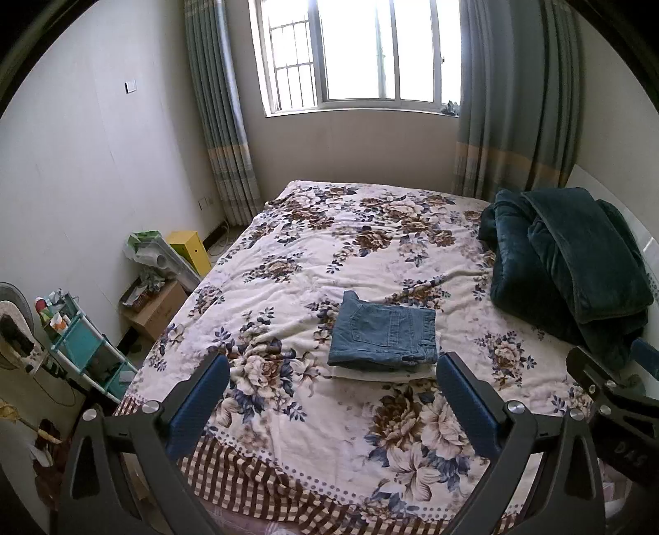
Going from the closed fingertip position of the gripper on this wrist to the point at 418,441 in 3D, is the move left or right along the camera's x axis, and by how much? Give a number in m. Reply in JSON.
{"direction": "right", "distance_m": 0.214}

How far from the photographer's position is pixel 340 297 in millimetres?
871

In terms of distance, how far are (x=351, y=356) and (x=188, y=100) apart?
213.5 cm

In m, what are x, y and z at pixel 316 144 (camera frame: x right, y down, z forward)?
(-0.110, -0.974, 1.667)

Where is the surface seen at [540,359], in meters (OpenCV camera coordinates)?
(0.699, 0.271, 0.598)

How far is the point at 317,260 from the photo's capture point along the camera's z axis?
3.397 ft

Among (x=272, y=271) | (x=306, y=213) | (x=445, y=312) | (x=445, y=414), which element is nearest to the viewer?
(x=445, y=414)

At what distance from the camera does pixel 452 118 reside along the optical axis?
1.253 m

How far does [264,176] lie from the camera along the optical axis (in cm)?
198.0

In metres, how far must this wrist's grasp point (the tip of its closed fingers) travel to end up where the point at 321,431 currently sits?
0.541

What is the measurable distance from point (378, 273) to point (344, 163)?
1.112 m

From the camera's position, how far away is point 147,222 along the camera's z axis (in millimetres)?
1408

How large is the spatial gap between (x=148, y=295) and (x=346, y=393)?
139.0 centimetres

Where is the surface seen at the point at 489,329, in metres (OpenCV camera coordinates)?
(0.530, 0.172, 0.724)

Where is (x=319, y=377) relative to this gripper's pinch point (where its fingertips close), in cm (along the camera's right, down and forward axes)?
(-3.2, 24.2, 53.2)

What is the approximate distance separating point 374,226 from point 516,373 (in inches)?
34.81

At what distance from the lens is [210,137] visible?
1641 millimetres

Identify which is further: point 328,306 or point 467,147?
point 467,147

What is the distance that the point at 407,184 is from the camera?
5.459 feet

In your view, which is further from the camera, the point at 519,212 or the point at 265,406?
the point at 519,212

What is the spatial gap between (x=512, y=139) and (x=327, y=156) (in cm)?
132.0

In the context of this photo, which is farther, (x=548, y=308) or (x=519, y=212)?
(x=519, y=212)

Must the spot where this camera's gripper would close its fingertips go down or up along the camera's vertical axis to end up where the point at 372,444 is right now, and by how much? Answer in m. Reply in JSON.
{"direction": "down", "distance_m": 0.370}

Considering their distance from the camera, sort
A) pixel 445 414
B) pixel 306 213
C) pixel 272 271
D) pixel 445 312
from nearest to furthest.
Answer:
pixel 445 414
pixel 445 312
pixel 272 271
pixel 306 213

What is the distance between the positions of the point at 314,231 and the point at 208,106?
1.409 metres

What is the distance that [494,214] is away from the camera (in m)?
0.980

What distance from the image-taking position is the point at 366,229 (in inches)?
46.08
